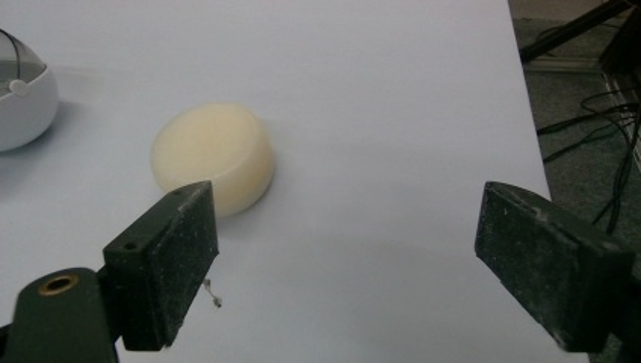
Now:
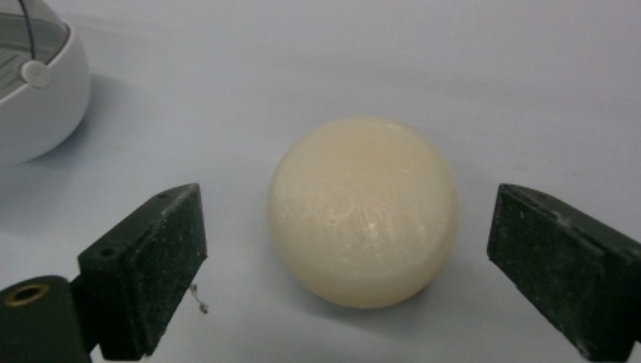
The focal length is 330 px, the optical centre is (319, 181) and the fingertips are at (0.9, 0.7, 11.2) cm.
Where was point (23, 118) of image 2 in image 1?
[7, 115]
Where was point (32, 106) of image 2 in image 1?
[14, 108]
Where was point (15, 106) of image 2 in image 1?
[3, 106]
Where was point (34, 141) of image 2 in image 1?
[12, 133]
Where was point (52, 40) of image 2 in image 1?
[33, 71]
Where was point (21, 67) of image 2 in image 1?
[9, 83]
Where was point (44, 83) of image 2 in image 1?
[24, 94]
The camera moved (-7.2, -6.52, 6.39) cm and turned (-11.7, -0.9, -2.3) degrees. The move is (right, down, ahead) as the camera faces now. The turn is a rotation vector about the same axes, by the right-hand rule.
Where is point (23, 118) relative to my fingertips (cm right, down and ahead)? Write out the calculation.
In image 1: (7, 115)
Lens distortion: small
Without the rotation = (7, 115) rotated by (11.7, 0.9, 2.3) degrees = (0, 29)
Parallax in y = 29 − 118 = -89 px
Pixels from centre = 29 − 181 = -152 px
Depth = (focal length × move down − pixels from centre × move ahead) / parallax = (330 × (-6.52) − (-152) × 6.39) / (-89) = (-2151.6 − (-971.28)) / (-89) = -1180.32 / (-89) = 13.3 cm
Right of the camera ≈ -12.1 cm
Down from the camera ≈ -2.5 cm
From the fingertips = (right, down, depth) − fingertips = (-12.1, -2.5, 13.3) − (0.9, 0.7, 11.2) = (-13.0, -3.2, 2.1) cm
Would closing now pinch that exact spot? no
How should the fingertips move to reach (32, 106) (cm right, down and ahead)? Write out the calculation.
In image 1: (14, 108)
Lens distortion: small
Without the rotation = (14, 108) rotated by (11.7, 0.9, 2.3) degrees = (6, 21)
Parallax in y = 21 − 106 = -85 px
Pixels from centre = 21 − 181 = -160 px
Depth = (focal length × move down − pixels from centre × move ahead) / parallax = (330 × (-6.52) − (-160) × 6.39) / (-85) = (-2151.6 − (-1022.4)) / (-85) = -1129.2 / (-85) = 13.3 cm
Right of the camera = (x − centre x) × depth / focal length = (32 − 319) × 13.3 / 330 = -11.6 cm
Down from the camera = (y − centre y) × depth / focal length = (106 − 181) × 13.3 / 330 = -3.0 cm
From the fingertips = (right, down, depth) − fingertips = (-11.6, -3.0, 13.3) − (0.9, 0.7, 11.2) = (-12.5, -3.7, 2.1) cm
Would closing now pinch that exact spot? no
